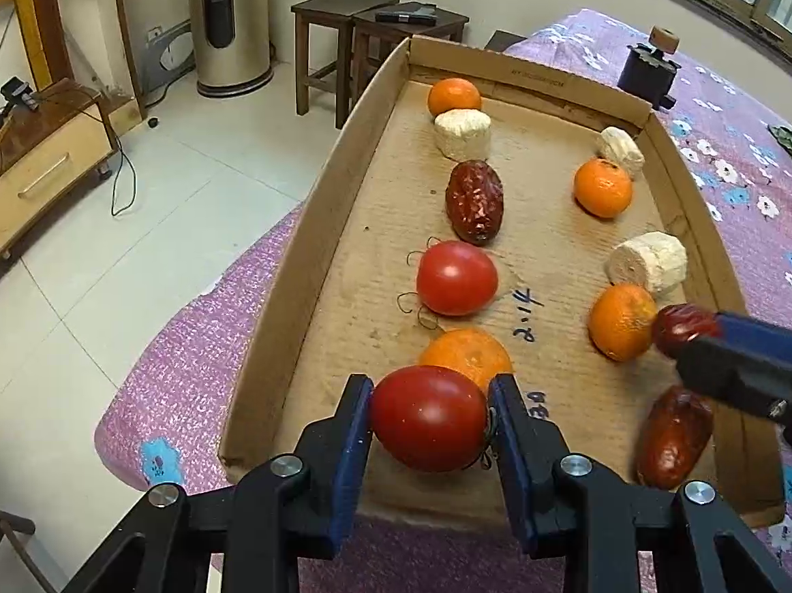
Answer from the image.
If you index the photo as a matrix with rows counted from the top, does the smooth round red fruit seen at (x=429, y=416) sit in an earlier row than the small red tomato seen at (x=456, y=275)? Answer: No
If the camera focused exactly on the wrinkled dark-red date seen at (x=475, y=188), would the smooth round red fruit seen at (x=429, y=416) be blurred because it lies in front of the focus or behind the focus? Answer: In front of the focus
